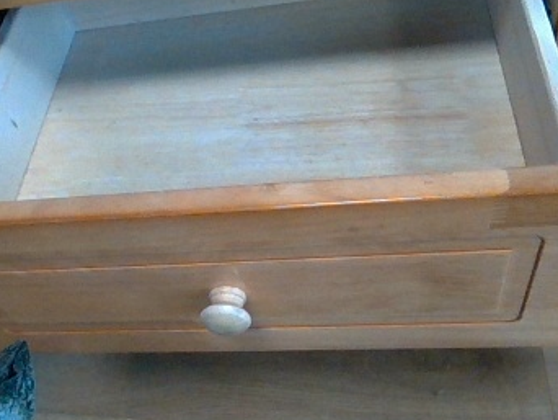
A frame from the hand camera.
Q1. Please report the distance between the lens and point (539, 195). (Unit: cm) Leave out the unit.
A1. 25.6

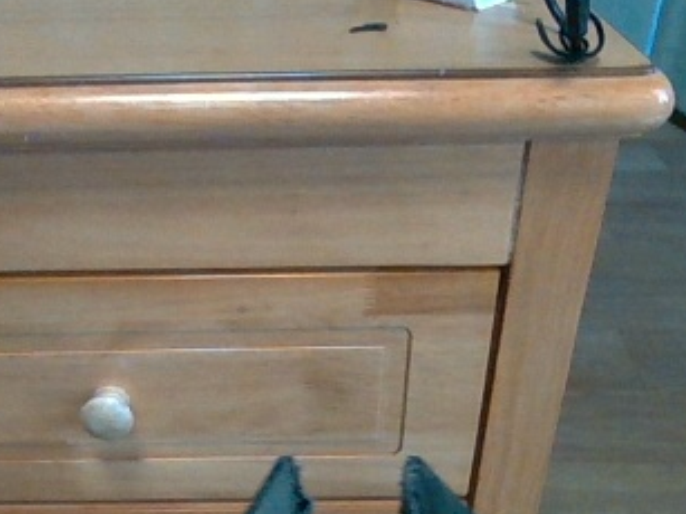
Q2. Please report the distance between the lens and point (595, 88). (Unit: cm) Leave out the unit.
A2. 35.7

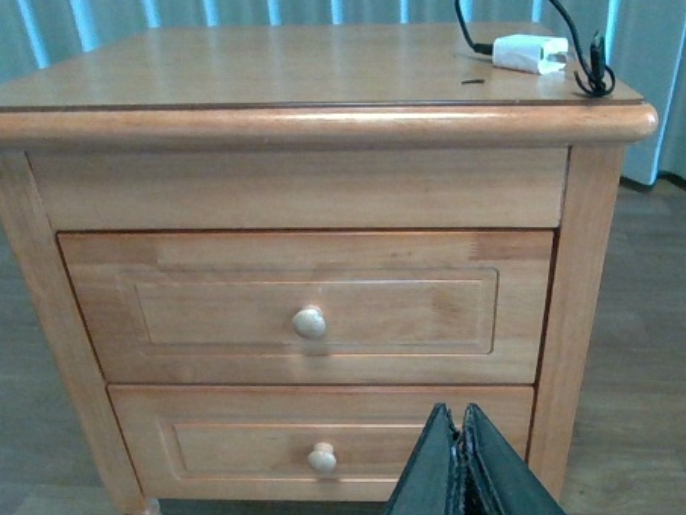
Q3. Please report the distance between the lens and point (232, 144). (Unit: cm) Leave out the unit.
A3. 41.3

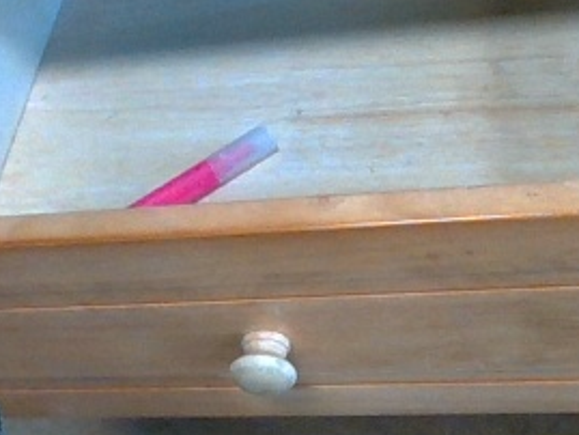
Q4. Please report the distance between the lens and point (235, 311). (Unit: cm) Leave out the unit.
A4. 31.3

